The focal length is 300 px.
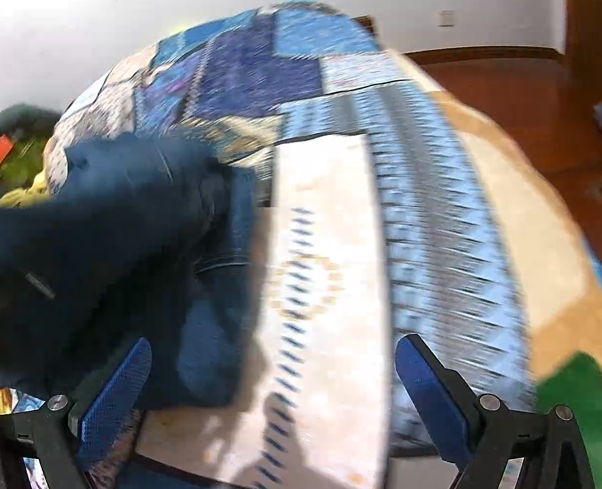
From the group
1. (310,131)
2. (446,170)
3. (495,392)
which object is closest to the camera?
(495,392)

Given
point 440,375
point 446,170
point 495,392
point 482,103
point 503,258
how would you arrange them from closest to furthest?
point 440,375
point 495,392
point 503,258
point 446,170
point 482,103

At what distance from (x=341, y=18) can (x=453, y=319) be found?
0.68 metres

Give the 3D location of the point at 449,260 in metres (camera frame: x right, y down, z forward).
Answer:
(0.095, 0.009, 0.177)

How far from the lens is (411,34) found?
3.899 feet

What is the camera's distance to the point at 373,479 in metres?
0.12

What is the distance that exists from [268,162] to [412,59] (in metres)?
1.48

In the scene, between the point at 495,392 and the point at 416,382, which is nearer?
the point at 416,382

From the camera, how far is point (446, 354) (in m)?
0.15

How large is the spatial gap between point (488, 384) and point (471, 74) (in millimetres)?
1602

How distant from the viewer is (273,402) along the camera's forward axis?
15.9 centimetres

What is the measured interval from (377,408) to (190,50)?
64.4 centimetres

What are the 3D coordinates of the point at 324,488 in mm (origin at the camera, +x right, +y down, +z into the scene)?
(16, 128, 122)

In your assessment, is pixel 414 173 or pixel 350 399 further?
pixel 414 173

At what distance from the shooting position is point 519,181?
0.649 feet

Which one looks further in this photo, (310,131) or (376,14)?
(376,14)

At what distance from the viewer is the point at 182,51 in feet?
1.72

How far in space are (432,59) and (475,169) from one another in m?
1.52

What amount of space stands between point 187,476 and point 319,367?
110 mm

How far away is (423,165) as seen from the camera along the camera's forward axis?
22.7cm

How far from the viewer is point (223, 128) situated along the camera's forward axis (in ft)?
1.18

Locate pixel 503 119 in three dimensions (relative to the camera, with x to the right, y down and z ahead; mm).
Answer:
(842, -510, 962)

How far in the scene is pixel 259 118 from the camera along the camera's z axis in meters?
0.37
